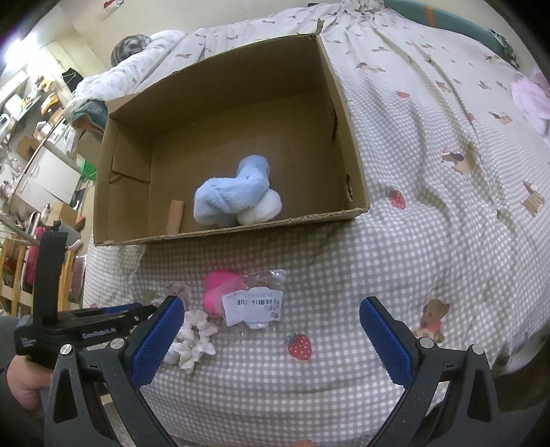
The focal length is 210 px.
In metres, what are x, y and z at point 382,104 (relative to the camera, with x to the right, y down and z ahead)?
(0.167, -0.204, 0.243)

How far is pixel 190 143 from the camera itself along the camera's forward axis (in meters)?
0.272

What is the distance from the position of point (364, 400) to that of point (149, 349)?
172 millimetres

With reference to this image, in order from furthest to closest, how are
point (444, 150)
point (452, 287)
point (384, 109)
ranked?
point (384, 109) > point (444, 150) > point (452, 287)

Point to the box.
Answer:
(344, 138)

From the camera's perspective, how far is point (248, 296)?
180 mm

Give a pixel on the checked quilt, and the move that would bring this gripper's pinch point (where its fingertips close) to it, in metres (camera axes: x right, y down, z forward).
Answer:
[395, 261], offset (0.106, -0.016, 0.032)

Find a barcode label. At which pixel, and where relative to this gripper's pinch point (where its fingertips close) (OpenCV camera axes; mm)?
[253, 304], offset (-19, 22, 50)

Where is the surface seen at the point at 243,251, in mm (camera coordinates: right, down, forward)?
(-29, 13, 210)

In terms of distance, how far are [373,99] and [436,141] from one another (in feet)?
0.400

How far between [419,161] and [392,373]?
9.58 inches

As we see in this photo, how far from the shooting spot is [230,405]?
151 mm

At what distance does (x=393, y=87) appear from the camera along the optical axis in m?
0.251

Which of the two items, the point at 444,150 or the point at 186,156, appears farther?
the point at 186,156

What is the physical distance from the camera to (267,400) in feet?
0.489

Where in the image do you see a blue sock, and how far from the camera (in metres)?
(230, 193), 0.174 metres

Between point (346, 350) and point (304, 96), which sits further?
point (304, 96)

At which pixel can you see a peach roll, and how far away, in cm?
[174, 215], 26.2 cm

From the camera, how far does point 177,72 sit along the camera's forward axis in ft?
0.533

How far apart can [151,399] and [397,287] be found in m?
0.293

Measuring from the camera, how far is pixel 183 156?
274 millimetres

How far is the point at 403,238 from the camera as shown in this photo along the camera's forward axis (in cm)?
16.6

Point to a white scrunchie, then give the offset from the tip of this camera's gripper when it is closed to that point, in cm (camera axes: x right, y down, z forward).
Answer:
[194,339], offset (-7.8, 6.3, 5.2)
